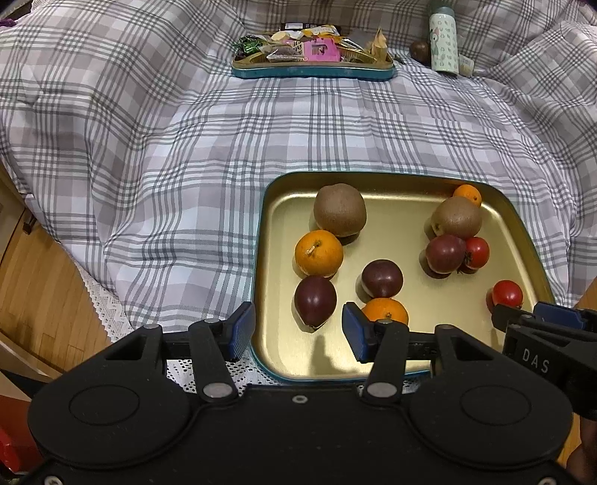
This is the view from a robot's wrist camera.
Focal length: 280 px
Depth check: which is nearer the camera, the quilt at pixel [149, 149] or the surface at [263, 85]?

Depth-wise, of the quilt at pixel [149, 149] and the surface at [263, 85], the nearer is the quilt at pixel [149, 149].

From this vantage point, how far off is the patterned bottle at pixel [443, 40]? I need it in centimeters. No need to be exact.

The camera sees the patterned bottle at pixel [443, 40] at a depth of 43 centimeters.

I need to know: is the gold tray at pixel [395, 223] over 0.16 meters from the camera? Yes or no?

yes

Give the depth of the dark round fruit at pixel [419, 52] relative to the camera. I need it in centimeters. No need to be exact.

The range from the camera to the dark round fruit at pixel [419, 52] is 49 centimeters.

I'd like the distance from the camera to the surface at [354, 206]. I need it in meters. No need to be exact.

Seen from the camera, the surface at [354, 206] lies at a depth of 0.26 meters.

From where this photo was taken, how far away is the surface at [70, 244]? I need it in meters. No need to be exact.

The depth of the surface at [70, 244] is 0.30 meters.

